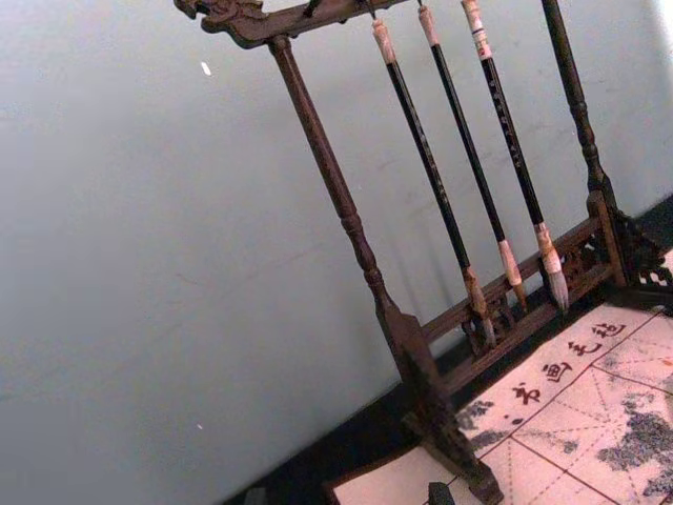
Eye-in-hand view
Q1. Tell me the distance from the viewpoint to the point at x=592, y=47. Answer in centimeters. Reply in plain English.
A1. Close to 47.3 cm.

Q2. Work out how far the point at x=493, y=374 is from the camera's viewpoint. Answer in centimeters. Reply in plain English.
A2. Maybe 31.0 cm.

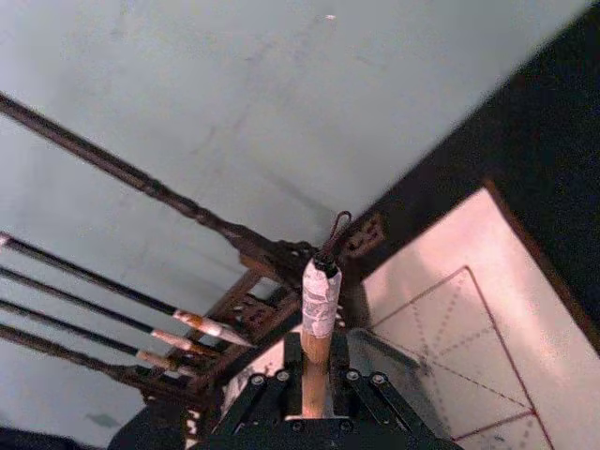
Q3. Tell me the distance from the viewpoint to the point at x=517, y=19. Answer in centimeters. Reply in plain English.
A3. Close to 29.7 cm.

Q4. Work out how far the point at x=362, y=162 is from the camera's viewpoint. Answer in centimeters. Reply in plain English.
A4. Maybe 38.3 cm.

